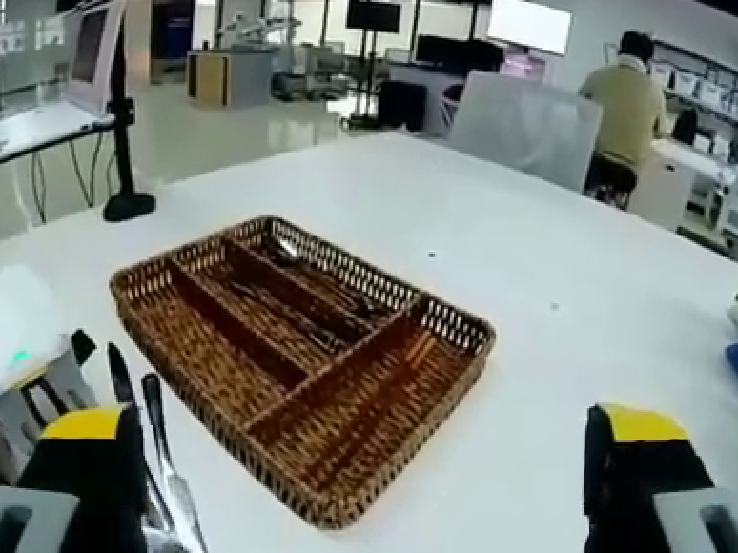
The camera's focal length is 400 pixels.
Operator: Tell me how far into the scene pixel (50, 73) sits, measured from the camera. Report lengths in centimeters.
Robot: That's 385.5 centimeters.
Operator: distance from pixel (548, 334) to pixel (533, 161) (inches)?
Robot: Approximately 29.1 inches.
